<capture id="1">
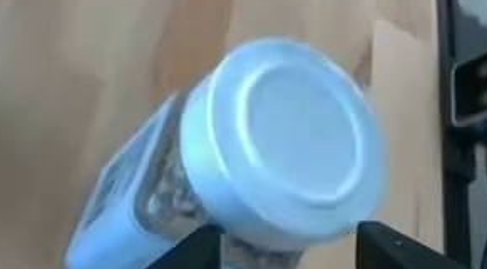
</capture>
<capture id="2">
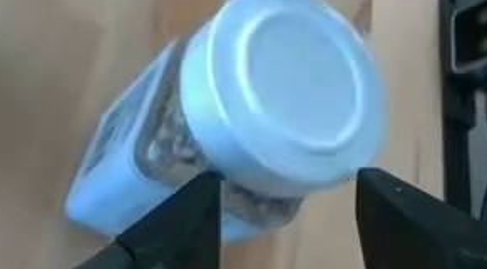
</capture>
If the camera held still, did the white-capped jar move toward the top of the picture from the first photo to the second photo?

Yes

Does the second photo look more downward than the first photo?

Yes

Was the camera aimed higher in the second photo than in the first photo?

No

